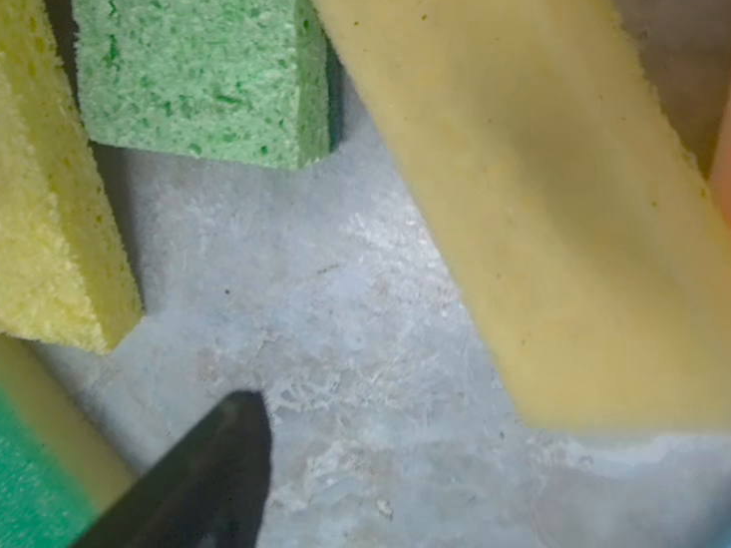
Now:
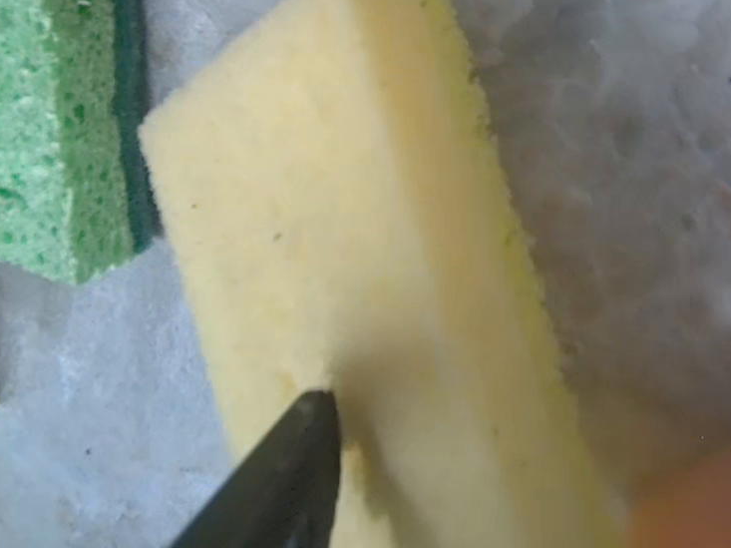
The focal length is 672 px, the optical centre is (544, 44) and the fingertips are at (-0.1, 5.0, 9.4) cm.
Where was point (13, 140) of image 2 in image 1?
[246, 51]
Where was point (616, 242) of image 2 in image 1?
out of view
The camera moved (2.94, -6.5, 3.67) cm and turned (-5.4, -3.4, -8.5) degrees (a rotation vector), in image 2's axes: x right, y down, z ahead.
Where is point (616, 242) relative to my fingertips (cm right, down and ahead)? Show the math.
Same point in image 1: out of view, so can't triangulate
Depth ≈ 11.5 cm
Right of the camera ≈ 1.2 cm
Down from the camera ≈ 3.2 cm
Offset = (right, down, depth) − fingertips = (1.2, 3.2, 11.5) − (-0.1, 5.0, 9.4) = (1.3, -1.8, 2.1) cm
Between the fingers? no
